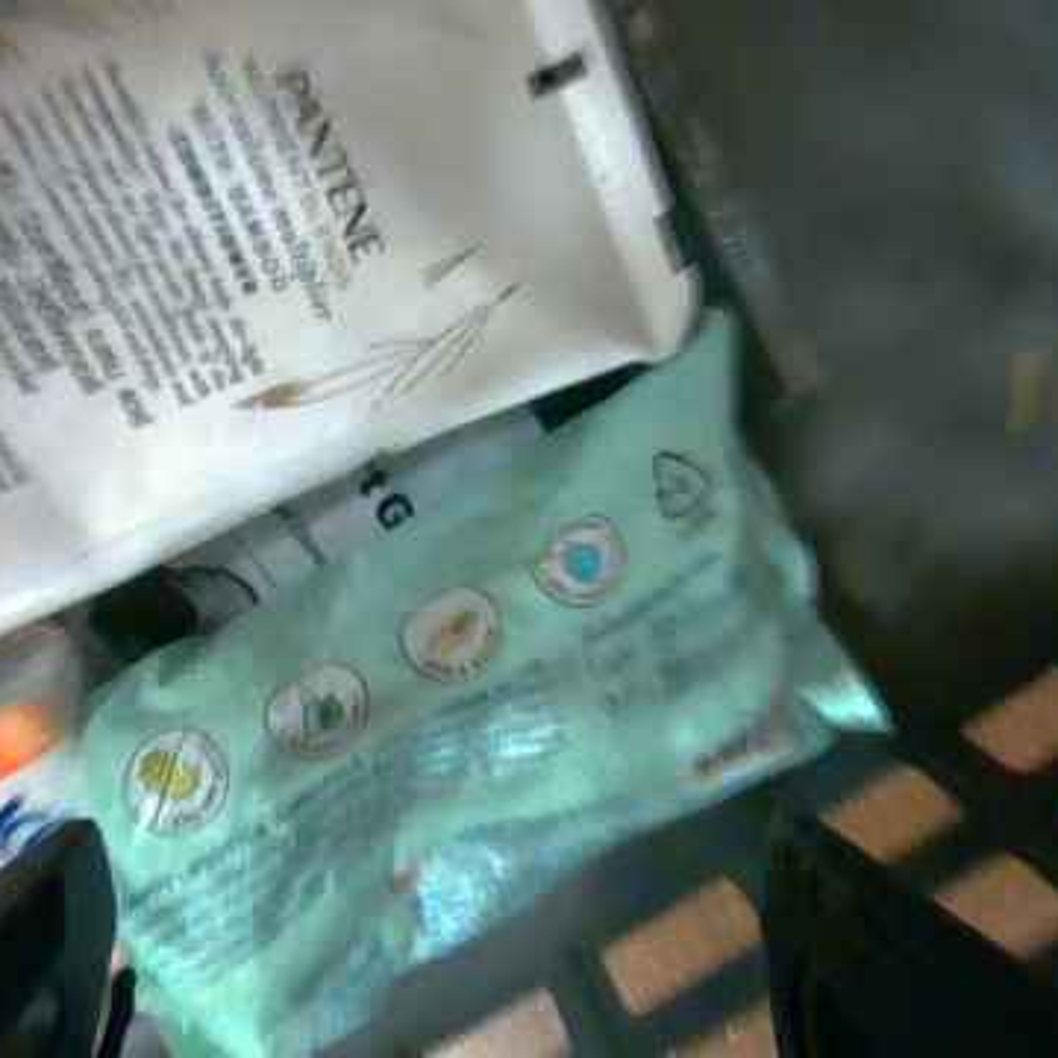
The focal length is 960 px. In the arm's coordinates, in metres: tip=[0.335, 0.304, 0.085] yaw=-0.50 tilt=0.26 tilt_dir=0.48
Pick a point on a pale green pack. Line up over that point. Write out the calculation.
Pale green pack: pixel (542, 674)
Spot straight below the gripper: (405, 748)
Gap right in the picture ≈ 0.018 m
Gap up in the picture ≈ 0.009 m
Picture right, in the arm's axes = (cos(yaw), sin(yaw)) = (cos(-0.50), sin(-0.50)) = (0.878, -0.479)
Picture up, in the arm's axes = (-sin(yaw), cos(yaw)) = (0.479, 0.878)
Move = gap right × picture right + gap up × picture up = 0.018 × (0.878, -0.479) + 0.009 × (0.479, 0.878) = (0.020, -0.001) m
Target = tip + move = (0.335, 0.304) + (0.020, -0.001) = (0.355, 0.303) m
Length of the move = √(0.020² + (-0.001)²) = 0.02002 m
Lined up already (within 0.02 m)? 0.02002 ≥ 0.02, so no
